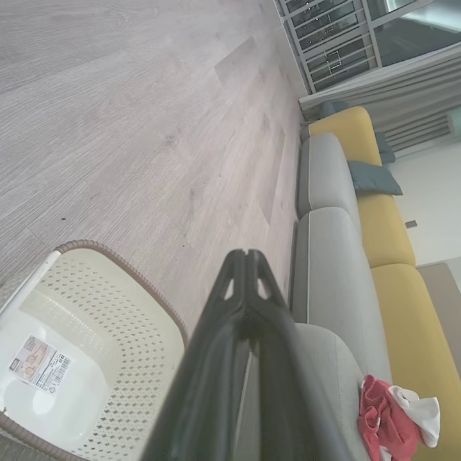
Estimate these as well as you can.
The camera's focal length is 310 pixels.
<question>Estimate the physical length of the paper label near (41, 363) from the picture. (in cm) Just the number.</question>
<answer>8.0</answer>
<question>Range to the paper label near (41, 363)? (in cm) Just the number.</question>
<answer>45.4</answer>
